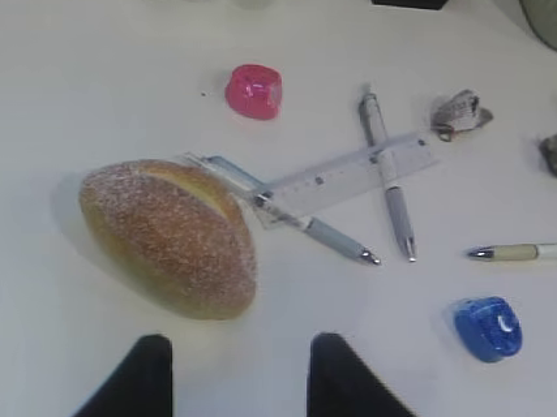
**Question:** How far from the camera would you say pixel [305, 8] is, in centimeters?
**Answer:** 53.6 cm

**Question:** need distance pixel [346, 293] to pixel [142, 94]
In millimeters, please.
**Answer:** 192 mm

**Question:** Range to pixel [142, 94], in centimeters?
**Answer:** 43.5 cm

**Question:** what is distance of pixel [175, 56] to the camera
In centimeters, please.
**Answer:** 46.1 cm

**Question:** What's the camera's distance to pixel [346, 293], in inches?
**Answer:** 16.5 in

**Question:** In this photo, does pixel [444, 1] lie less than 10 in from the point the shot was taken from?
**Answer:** no

